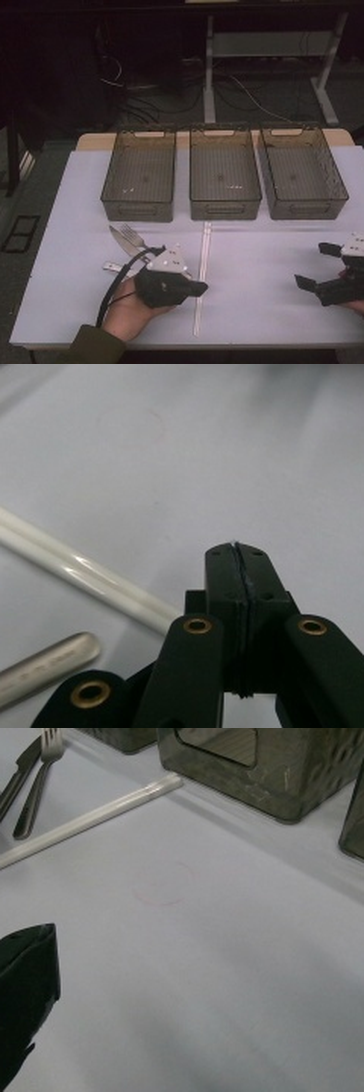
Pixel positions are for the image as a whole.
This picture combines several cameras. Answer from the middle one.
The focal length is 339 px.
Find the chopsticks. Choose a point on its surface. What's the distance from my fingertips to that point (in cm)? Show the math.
Where the fingertips would meet: pixel (232, 573), depth ≈ 11.4 cm
Chopsticks: pixel (30, 546), depth ≈ 14.9 cm
Forward = object depth − fingertip depth = 14.9 − 11.4 = 3.5 cm
Right of the fingertips ≈ -8.6 cm
Down from the fingertips ≈ -0.9 cm
Straight-line distance = √(forward² + right² + down²) = √(3.5² + (-8.6)² + (-0.9)²) = 9.3 cm
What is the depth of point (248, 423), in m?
0.222
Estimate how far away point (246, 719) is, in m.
0.125
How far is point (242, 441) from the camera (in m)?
0.212
